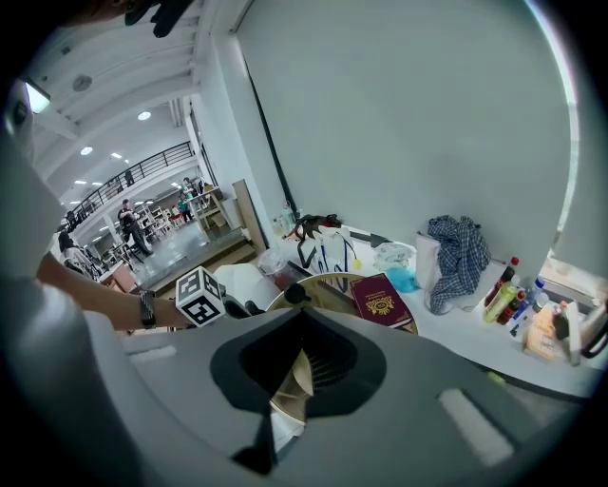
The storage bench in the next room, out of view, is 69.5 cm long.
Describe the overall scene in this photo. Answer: A fisheye view from a gripper or wrist camera shows a white surface along a wall, cluttered with bottles, bags, cloth and other items. On the left, the view opens into a large, bright indoor space with people, furniture and an upper level with a railing.
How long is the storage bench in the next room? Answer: 69.5 cm
So how far away from us is the dark red booklet at column 380, row 300 in this picture in meters? Use a full sentence. Answer: The camera is 0.464 m from the dark red booklet at column 380, row 300.
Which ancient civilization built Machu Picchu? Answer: The Inca
Guess how far the point at column 373, row 156 is from the lens. (Unit: meters) Tell me briefly. Answer: 0.579 m.
Depth to the point at column 403, row 201, please. (Unit: meters) Tell me briefly. Answer: About 0.570 m.
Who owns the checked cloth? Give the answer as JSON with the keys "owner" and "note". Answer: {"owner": null, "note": "The photo can't show who owns the cloth."}
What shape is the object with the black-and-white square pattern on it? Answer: It is shaped like a cube.
